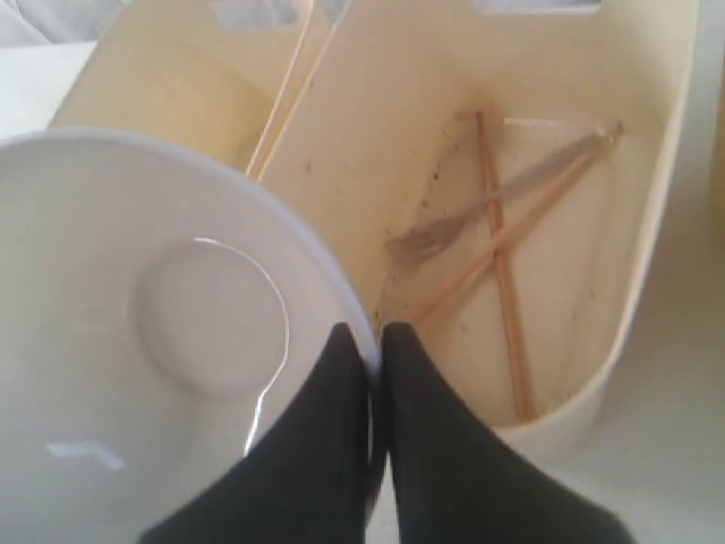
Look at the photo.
Point <555, 285> is how far from the camera? Answer in centimeters. Roughly is fine. 34 cm
What's the depth of point <503, 122> in this frame? Answer in centimeters. Roughly is fine. 41 cm
What's the camera depth reading for point <216, 380>? Answer in centimeters. Roughly is fine. 17 cm
From the viewpoint of this shot, is point <619, 490> under 53 cm away? True or false? true
Work out how far point <288, 171> is from the camera's viewpoint. Answer in centimeters. Roughly is fine. 29 cm
what is distance of point <204, 257> to the camera
Answer in centimeters. Roughly is fine. 16 cm
Taking depth into account, what's the distance between point <288, 171> and point <216, 380>? Answer in centimeters. Roughly is fine. 14 cm
